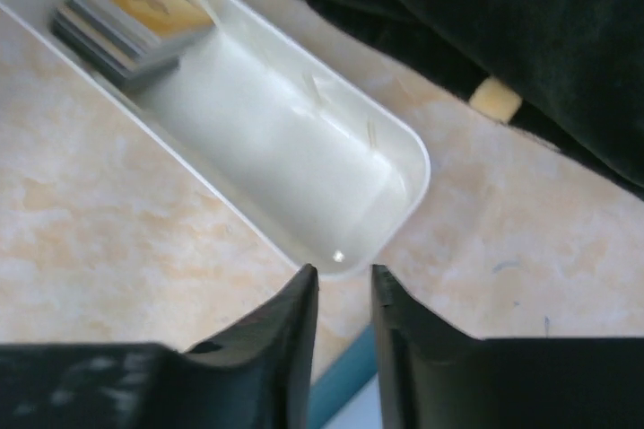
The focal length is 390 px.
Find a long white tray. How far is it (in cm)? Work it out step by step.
Location: (301, 153)
Edge pixels: (167, 149), (274, 28)
Size in pixels = sqrt((274 - 167)^2 + (149 - 28)^2) = 162 px
Physical size: about 12.9 cm
Depth = focal length * physical size / size in pixels = 390 * 12.9 / 162 = 31.1 cm
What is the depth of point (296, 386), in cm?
9.0
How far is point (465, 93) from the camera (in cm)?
29.4
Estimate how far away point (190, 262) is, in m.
0.30
